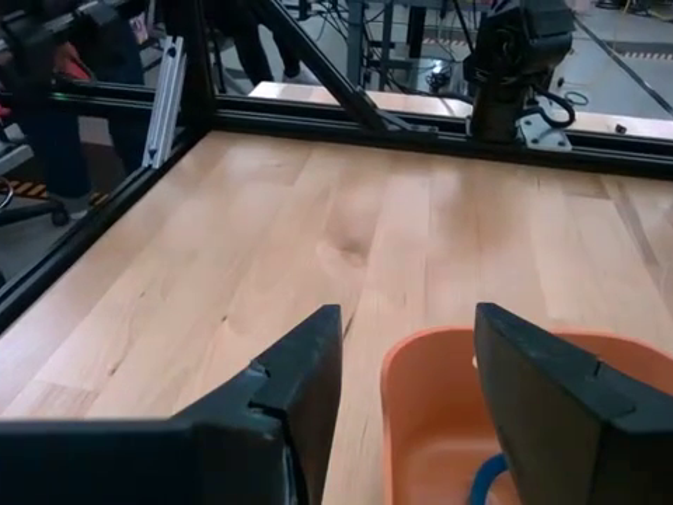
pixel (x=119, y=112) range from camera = 0.58 meters
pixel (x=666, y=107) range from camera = 2.91 meters
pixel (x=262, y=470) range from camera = 0.05 meters
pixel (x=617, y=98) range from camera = 3.03 meters
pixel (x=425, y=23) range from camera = 2.96 meters
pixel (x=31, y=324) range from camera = 0.32 meters
